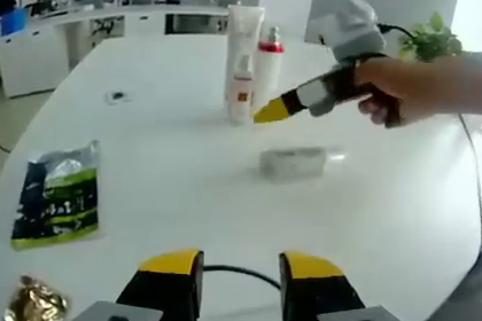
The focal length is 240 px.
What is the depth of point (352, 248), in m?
0.222
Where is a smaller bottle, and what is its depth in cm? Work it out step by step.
Position in the image: (240, 89)
Edge pixels: (238, 123), (242, 55)
Span in the image = √((242 - 238)² + (123 - 55)²) = 68 px
True span ≈ 10.7 cm
Distance = focal length × true span / span in the image = 240 × 10.7 / 68 = 37.8 cm
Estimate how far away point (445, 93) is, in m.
0.189
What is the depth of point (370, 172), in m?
0.334
